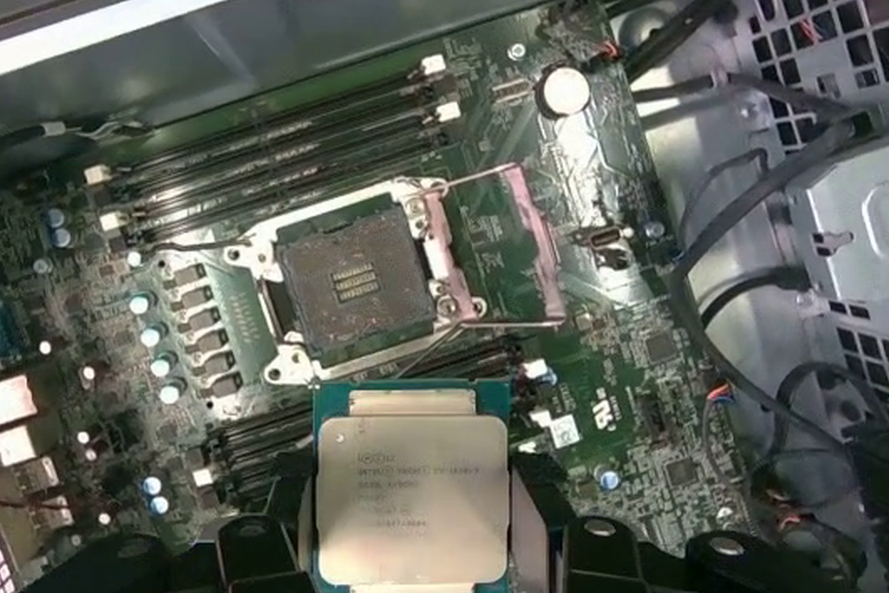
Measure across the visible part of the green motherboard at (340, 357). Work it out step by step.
Physical span: about 28.2 cm
Edge pixels: (38, 446), (669, 261)
Apparent span = sqrt((669 - 38)^2 + (446 - 261)^2) = 658 px
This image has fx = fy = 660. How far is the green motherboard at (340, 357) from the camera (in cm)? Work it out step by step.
Depth = focal length * physical span / apparent span = 660 * 28.2 / 658 = 28.3 cm
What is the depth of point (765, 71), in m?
0.300
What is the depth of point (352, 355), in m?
0.297
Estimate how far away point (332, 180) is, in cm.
29.4
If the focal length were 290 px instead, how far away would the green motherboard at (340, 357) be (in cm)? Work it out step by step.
Depth = focal length * physical span / apparent span = 290 * 28.2 / 658 = 12.4 cm
